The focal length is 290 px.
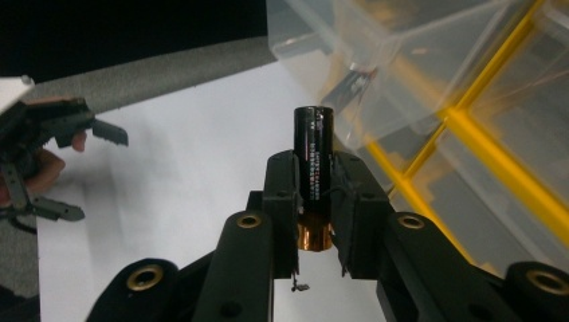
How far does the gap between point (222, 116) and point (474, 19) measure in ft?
1.289

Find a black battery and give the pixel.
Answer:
[313, 134]

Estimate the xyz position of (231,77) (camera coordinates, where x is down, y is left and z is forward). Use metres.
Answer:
(-0.149, 0.093, 0.519)

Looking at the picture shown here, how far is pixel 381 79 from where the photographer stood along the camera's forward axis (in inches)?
5.05

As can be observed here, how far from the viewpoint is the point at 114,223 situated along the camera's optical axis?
0.371 meters

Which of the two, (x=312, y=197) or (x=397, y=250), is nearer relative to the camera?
(x=397, y=250)

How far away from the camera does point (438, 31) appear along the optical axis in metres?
0.117

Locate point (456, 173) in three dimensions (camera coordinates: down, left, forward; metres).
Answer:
(0.010, -0.129, 0.217)

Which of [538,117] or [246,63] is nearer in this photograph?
[538,117]

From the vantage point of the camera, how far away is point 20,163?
0.926 feet

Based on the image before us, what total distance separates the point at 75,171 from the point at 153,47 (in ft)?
3.489

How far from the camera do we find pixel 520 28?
145 mm

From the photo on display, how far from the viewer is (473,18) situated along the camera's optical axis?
12.1 centimetres

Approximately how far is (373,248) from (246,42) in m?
1.536

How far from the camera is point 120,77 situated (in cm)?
135.1

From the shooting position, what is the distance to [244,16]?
4.416 feet

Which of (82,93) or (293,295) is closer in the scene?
(293,295)

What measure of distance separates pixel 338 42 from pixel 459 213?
0.609 ft
